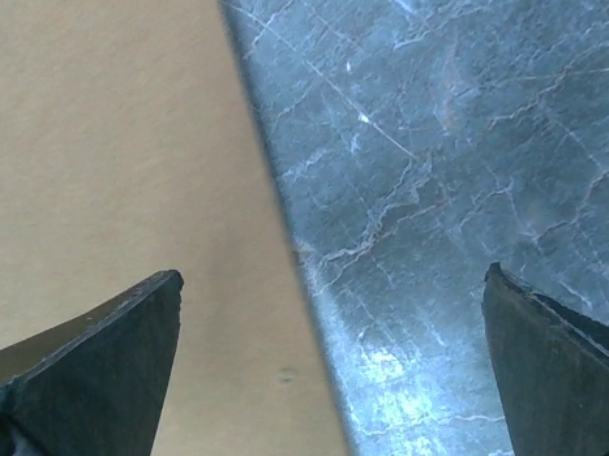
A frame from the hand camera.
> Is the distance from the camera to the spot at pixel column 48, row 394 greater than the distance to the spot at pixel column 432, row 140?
no
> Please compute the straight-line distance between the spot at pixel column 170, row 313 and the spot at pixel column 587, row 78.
~0.121 m
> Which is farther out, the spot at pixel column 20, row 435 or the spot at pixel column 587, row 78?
the spot at pixel column 587, row 78
